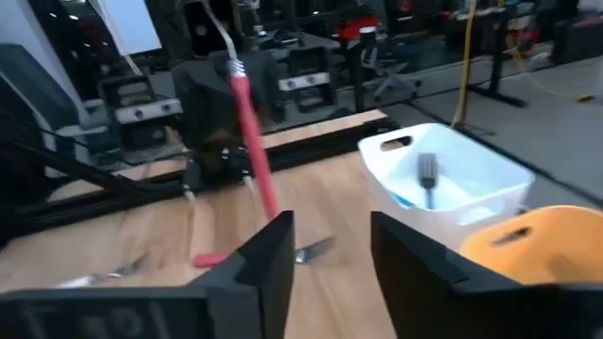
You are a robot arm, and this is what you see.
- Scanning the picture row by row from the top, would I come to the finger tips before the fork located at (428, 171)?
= nope
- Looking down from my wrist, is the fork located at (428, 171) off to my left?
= nope
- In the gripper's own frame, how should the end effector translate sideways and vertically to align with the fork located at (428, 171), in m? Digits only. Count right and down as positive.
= 0.178, 0.116
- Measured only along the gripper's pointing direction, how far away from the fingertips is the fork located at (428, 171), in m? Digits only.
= 0.351
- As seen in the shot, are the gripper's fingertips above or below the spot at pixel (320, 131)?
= below
